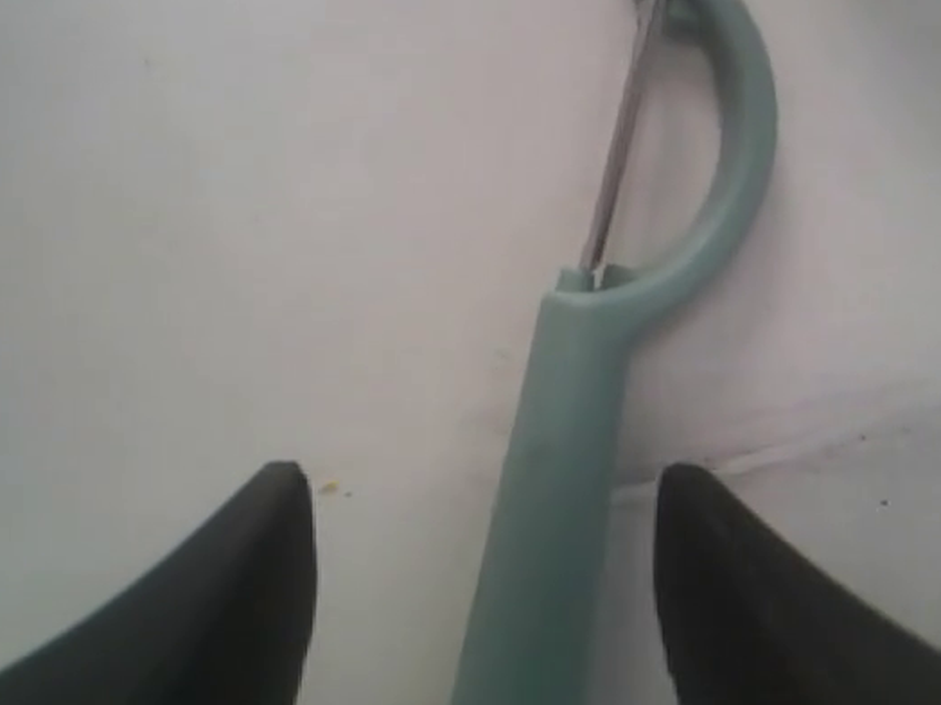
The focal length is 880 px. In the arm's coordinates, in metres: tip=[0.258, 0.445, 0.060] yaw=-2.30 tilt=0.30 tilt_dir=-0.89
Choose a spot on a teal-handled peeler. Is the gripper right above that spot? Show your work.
Teal-handled peeler: pixel (516, 698)
Going straight down, the gripper lands at: (463, 457)
Error right in the image ~ 0.009 m
Error up in the image ~ -0.035 m
Image right, in the arm's axes = (cos(yaw), sin(yaw)) = (cos(-2.30), sin(-2.30)) = (-0.666, -0.746)
Image up, in the arm's axes = (-sin(yaw), cos(yaw)) = (0.746, -0.666)
Move = error right * image right + error up * image up = 0.009 * (-0.666, -0.746) + (-0.035) * (0.746, -0.666) = (-0.032, 0.017) m
Goal = tip + move = (0.258, 0.445) + (-0.032, 0.017) = (0.226, 0.462) m
Length of the move = sqrt((-0.032)**2 + 0.017**2) = 0.036 m
Lined up (within 0.02 m)? 0.036 >= 0.02, so no
